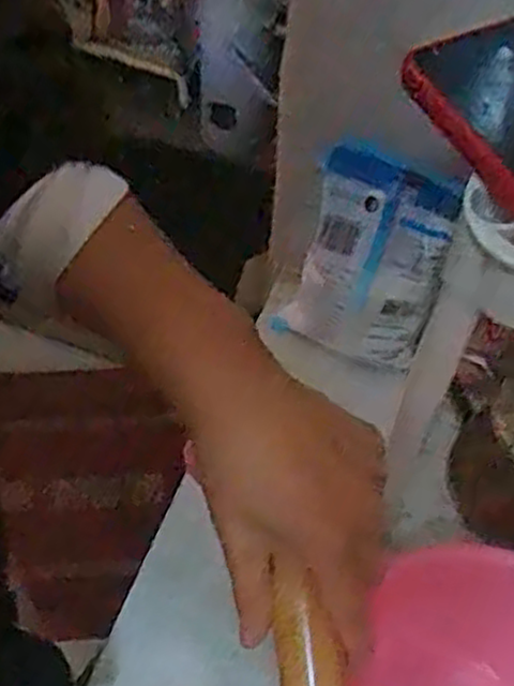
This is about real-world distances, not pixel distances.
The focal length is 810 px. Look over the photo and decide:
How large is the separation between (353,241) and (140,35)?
190mm

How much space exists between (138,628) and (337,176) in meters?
0.31

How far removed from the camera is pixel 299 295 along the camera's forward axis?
57.9cm

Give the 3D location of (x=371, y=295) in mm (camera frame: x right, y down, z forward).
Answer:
(76, -31, 550)

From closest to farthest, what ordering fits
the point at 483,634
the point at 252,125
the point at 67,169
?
1. the point at 67,169
2. the point at 483,634
3. the point at 252,125

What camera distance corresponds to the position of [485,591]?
0.43 m

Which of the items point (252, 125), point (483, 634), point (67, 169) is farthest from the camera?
point (252, 125)

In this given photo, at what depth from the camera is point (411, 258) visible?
519 millimetres

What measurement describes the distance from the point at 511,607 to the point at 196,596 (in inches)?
7.37

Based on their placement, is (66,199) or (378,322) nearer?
(66,199)

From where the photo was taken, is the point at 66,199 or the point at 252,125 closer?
the point at 66,199

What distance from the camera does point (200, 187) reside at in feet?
1.95

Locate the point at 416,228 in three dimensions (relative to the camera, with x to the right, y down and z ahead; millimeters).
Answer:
(98, -69, 510)

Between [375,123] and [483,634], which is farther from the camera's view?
[375,123]

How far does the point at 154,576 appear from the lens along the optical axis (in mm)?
489

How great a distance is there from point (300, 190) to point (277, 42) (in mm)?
91

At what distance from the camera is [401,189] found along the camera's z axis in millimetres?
506

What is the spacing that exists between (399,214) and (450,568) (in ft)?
0.71

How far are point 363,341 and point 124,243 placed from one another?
272 mm

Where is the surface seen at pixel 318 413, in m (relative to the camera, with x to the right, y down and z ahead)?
(0.025, 0.029, 0.330)

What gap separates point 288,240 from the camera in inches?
22.55

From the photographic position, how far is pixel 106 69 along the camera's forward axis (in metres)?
0.57

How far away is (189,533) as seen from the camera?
493 millimetres
